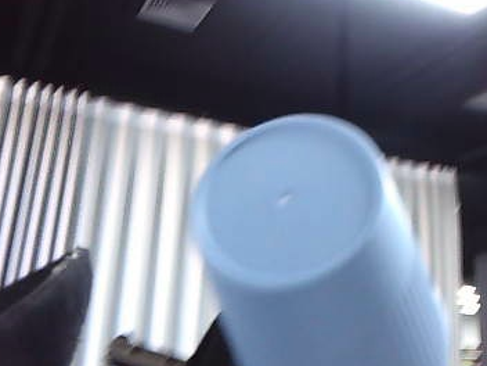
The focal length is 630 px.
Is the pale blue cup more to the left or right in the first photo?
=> Right.
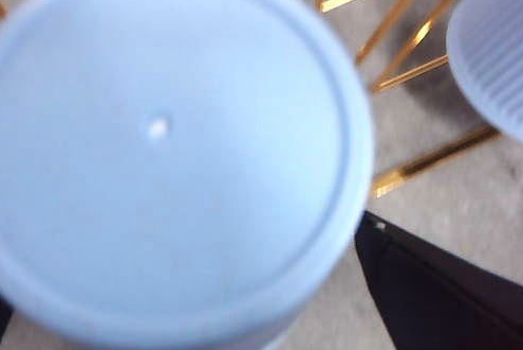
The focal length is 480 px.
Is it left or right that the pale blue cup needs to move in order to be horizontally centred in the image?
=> Right.
